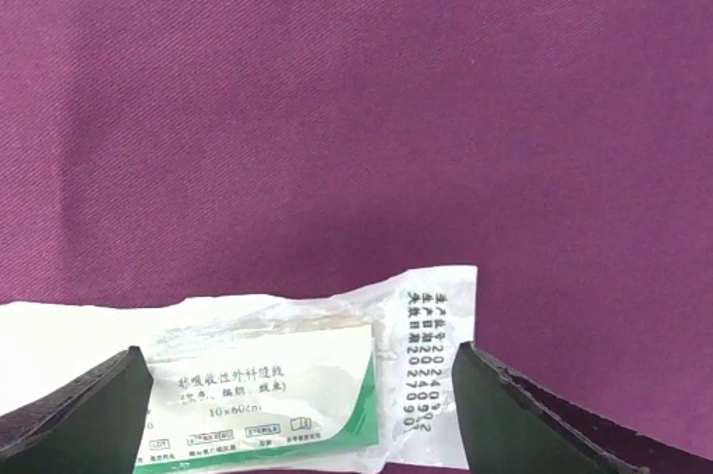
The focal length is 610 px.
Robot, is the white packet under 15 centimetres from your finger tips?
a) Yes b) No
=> a
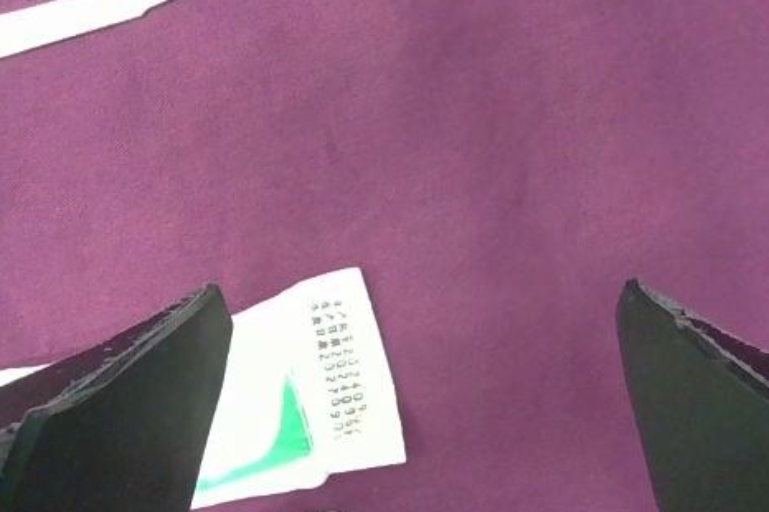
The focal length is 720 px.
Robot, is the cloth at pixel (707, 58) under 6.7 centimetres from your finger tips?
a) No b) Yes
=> a
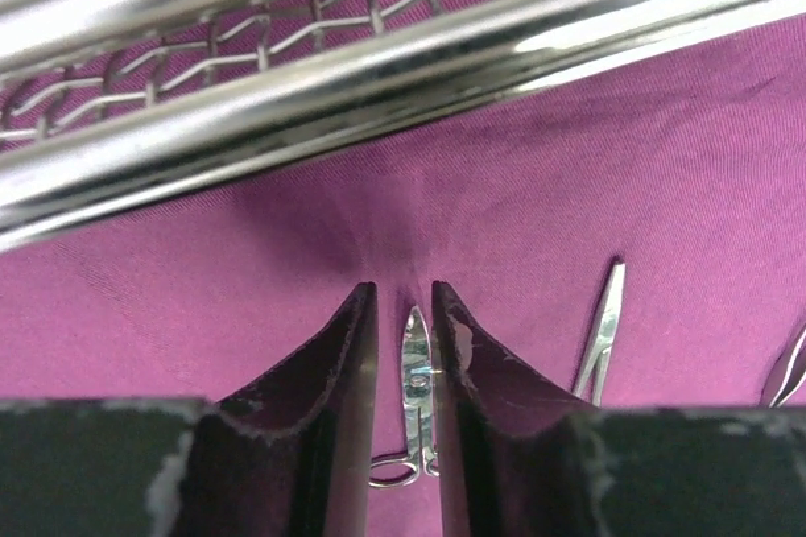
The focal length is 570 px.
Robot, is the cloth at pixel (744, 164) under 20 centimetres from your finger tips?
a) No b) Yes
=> b
